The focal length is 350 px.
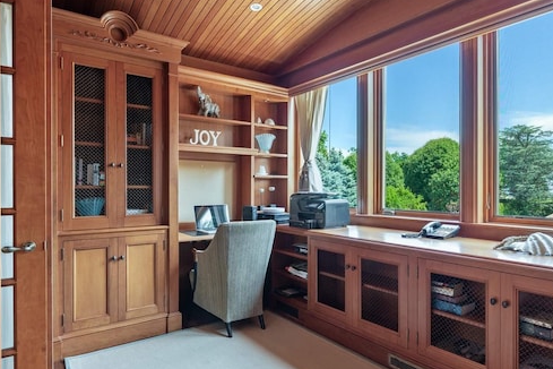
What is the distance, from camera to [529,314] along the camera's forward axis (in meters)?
1.83

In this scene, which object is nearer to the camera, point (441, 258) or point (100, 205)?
point (441, 258)

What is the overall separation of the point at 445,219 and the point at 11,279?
2.91 m

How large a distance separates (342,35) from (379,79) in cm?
57

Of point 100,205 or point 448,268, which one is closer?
point 448,268

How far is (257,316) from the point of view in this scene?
3272mm

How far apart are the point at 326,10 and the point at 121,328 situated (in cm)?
334

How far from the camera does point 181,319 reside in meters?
3.22

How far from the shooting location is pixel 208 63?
3.89 meters

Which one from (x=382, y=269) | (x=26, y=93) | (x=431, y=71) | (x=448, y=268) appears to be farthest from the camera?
(x=431, y=71)

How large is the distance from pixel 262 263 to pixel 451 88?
7.14 feet

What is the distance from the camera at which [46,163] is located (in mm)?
1776

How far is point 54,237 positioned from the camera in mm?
2638

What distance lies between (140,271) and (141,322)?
428 millimetres

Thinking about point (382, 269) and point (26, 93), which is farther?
point (382, 269)

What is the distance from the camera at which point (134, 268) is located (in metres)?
2.99

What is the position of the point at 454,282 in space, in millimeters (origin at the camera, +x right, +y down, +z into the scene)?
(1097, 604, 2155)

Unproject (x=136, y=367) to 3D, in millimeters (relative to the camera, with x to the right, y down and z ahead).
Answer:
(-1005, 1311, 2527)

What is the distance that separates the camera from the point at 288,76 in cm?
427

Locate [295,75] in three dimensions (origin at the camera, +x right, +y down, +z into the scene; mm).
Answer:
(229, -1283, 4163)

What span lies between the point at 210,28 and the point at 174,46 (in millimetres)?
446

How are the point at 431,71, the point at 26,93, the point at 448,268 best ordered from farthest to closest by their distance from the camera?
1. the point at 431,71
2. the point at 448,268
3. the point at 26,93

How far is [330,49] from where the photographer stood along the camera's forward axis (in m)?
3.61
